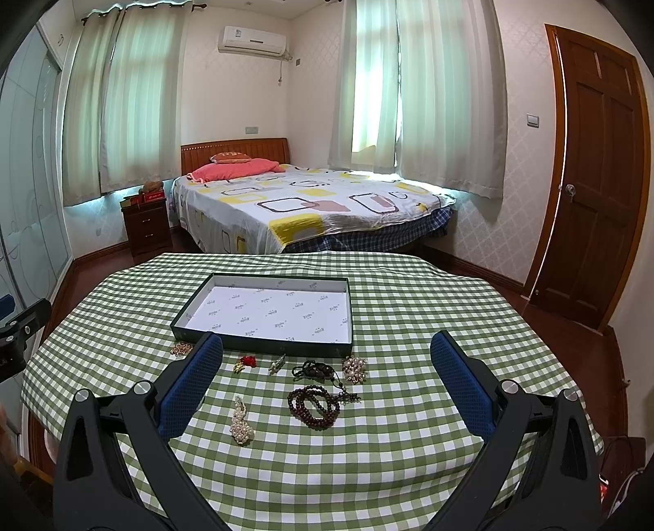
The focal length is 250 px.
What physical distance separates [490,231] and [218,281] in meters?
1.763

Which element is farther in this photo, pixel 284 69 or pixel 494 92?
pixel 284 69

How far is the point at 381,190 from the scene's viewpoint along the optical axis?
5.051ft

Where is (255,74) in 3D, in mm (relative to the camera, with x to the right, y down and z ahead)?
(-874, -2314, 2360)

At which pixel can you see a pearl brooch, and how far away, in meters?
(354,369), 0.365 meters

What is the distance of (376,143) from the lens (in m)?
1.944

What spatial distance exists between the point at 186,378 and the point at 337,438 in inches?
10.65

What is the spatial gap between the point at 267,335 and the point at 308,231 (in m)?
0.540

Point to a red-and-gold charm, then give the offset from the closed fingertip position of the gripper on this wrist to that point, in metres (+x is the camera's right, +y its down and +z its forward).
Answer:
(246, 363), offset (-0.133, 0.126, 0.245)

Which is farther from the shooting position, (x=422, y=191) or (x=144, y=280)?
(x=422, y=191)

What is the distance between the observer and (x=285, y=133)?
296.4cm

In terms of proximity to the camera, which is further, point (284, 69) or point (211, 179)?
point (284, 69)

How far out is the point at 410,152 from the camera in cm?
175.8

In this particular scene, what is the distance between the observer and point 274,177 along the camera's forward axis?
202.6 centimetres

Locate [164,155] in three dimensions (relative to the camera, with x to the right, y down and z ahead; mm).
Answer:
(-1648, -1099, 1996)

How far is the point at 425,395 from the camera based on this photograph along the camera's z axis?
32.2cm

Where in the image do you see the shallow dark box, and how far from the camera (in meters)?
[261,347], 0.394 meters

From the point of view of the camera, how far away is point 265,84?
2504 mm

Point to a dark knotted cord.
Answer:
(312, 369)

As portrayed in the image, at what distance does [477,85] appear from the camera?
115.1 centimetres

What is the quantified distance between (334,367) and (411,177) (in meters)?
1.801
